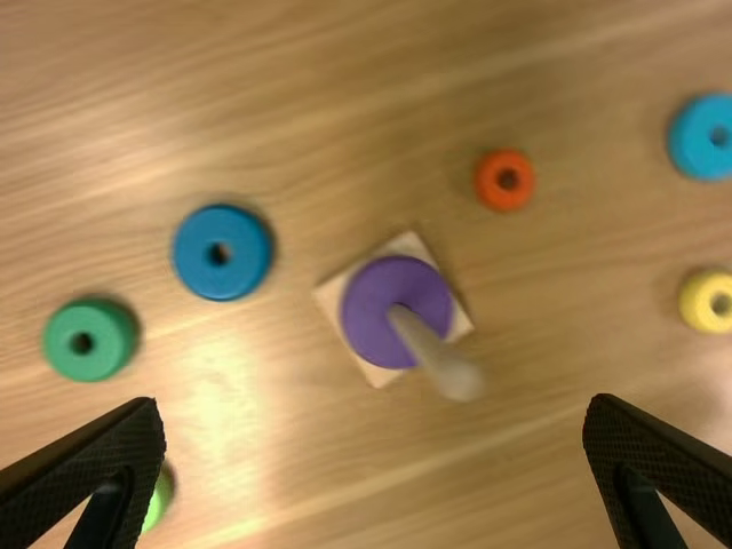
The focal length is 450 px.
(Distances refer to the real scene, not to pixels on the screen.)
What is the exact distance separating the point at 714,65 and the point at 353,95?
0.282 m

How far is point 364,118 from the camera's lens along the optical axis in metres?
0.324

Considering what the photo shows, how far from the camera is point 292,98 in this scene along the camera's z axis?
1.044ft

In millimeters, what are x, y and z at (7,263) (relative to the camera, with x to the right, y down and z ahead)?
(-253, -6, 309)

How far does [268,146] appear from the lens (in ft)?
1.047

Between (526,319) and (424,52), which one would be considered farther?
(526,319)

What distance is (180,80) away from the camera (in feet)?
1.017

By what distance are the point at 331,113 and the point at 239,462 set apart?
267 millimetres

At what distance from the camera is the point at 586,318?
1.153 ft

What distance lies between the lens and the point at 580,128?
1.113 ft

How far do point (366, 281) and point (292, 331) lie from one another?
3.08 inches

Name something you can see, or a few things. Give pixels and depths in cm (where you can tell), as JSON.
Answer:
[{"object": "dark blue ring", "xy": [224, 284]}, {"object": "dark green ring", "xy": [110, 343]}, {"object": "purple ring", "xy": [372, 315]}, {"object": "peg", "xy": [445, 367], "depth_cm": 16.1}]

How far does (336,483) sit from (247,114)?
0.282 meters

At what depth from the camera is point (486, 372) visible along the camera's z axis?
348mm

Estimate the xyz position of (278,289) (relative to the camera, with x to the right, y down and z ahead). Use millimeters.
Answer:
(-67, 13, 328)

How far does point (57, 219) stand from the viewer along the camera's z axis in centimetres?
31.0

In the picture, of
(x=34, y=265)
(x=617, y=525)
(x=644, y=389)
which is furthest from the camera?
(x=644, y=389)

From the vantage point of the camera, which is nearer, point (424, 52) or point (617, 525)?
point (617, 525)
